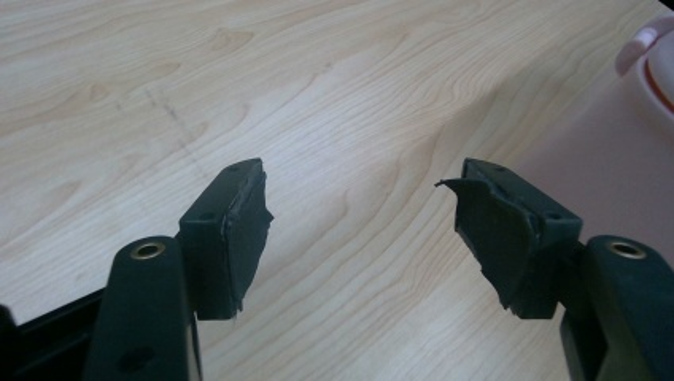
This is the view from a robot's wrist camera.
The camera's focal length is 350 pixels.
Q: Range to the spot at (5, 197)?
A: Depth: 19.1 cm.
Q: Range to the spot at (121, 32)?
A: Depth: 25.9 cm.
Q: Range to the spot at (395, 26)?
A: Depth: 33.2 cm.
